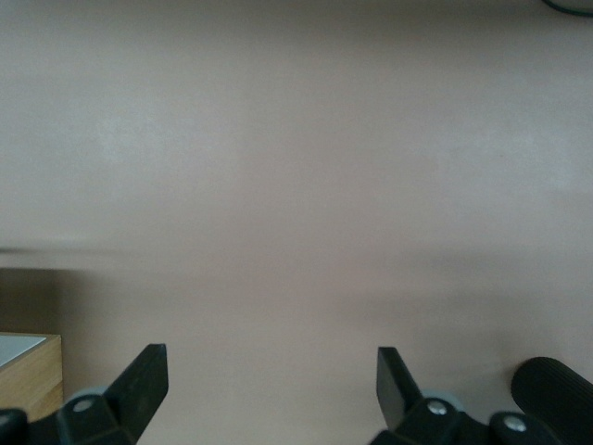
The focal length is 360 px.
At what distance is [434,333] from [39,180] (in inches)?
24.94

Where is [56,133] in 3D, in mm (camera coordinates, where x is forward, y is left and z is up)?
(513, 349, 131)

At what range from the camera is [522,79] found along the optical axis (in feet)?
1.65

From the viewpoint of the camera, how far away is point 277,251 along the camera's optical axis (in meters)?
0.53

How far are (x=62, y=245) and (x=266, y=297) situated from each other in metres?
0.32

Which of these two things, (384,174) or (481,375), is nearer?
(384,174)

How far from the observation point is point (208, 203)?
0.53 meters

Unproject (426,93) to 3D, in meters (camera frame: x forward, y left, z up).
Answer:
(0.506, -0.181, 0.186)

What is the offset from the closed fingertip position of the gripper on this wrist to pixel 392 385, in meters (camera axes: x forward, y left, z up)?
(-0.041, -0.043, 0.004)

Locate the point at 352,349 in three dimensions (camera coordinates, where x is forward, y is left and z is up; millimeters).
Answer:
(552, -83, -194)

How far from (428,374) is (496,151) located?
35.2 cm

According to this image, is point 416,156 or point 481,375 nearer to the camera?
point 416,156

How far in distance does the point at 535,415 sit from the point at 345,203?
406 millimetres

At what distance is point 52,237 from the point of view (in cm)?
53.0

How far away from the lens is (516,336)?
21.66 inches

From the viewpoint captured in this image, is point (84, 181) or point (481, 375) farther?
point (481, 375)

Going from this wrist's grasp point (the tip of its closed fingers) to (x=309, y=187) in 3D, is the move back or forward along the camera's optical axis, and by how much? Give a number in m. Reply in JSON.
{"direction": "forward", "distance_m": 0.359}

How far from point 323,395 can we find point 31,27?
2.247 ft

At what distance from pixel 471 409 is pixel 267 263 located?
398 mm

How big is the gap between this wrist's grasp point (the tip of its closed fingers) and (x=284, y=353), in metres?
0.41

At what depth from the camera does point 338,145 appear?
51.5 cm

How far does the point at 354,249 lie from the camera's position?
53.3 centimetres

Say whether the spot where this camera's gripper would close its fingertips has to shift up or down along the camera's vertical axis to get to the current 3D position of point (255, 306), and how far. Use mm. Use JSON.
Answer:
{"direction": "down", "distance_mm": 65}

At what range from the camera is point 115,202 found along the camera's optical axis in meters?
0.53

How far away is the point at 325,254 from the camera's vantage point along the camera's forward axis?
21.03 inches
